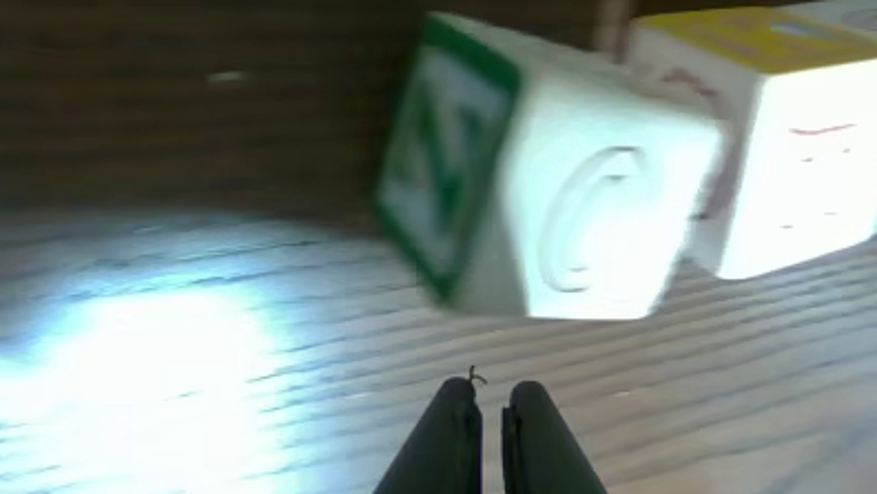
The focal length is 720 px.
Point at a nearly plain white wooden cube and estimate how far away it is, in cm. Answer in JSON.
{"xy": [543, 196], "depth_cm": 7.8}
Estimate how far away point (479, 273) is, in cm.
8.1
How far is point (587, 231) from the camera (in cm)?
8.3
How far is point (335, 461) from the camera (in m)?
0.122
